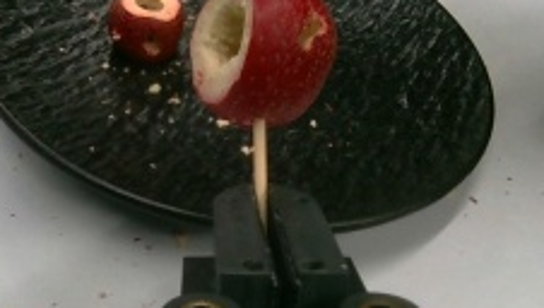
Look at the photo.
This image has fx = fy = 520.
**Question:** How big is the depth gap between the spot at pixel (362, 32) and the spot at pixel (95, 229)? Use a full sentence.
**Answer:** The distance from the camera to the spot at pixel (362, 32) exceeds that to the spot at pixel (95, 229) by 95 mm.

**Question:** Could you estimate how far the spot at pixel (395, 287) is from the camera? Use a full sentence.
**Answer:** From the lens, the spot at pixel (395, 287) is about 173 mm away.

**Question:** Where along the depth axis is the spot at pixel (8, 287), counting from the camera? Use a full sentence.
**Answer:** From the lens, the spot at pixel (8, 287) is about 140 mm away.

**Question:** what is distance between the spot at pixel (362, 32) and the spot at pixel (8, 287)
Use a full sentence.
**Answer:** Measured in 3D, the distance from the spot at pixel (362, 32) to the spot at pixel (8, 287) is 189 mm.

**Question:** How far away does the spot at pixel (297, 224) sit from the point where this was shot? Use a full sentence.
**Answer:** In camera coordinates, the spot at pixel (297, 224) has a depth of 88 mm.

**Question:** What distance is the spot at pixel (152, 246) from the camera at? Use a full sentence.
**Answer:** The distance between the lens and the spot at pixel (152, 246) is 161 mm.

**Question:** Could you tell me how far apart the spot at pixel (297, 224) and the spot at pixel (395, 287) really are? Use a full sentence.
**Answer:** The spot at pixel (395, 287) lies at a distance from the spot at pixel (297, 224) of about 98 mm.

**Question:** i need the depth for the spot at pixel (506, 157)
Use a full sentence.
**Answer:** From where the picture was taken, the spot at pixel (506, 157) is about 235 mm away.

